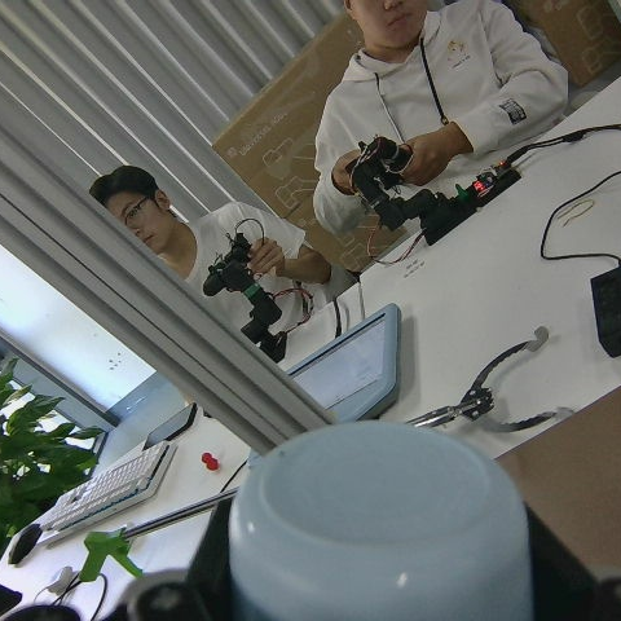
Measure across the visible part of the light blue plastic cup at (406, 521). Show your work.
Real size ≈ 5.8 cm
Endpoints: (230, 521), (525, 521)
Apparent size = 525 - 230 = 295 px
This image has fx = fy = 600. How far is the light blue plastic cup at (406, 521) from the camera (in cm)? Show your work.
Depth = focal length * real size / apparent size = 600 * 5.8 / 295 = 11.8 cm
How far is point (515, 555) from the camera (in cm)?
11.0
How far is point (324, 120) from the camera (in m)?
1.509
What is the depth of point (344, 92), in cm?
145.2
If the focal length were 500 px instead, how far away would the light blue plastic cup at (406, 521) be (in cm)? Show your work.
Depth = focal length * real size / apparent size = 500 * 5.8 / 295 = 9.8 cm
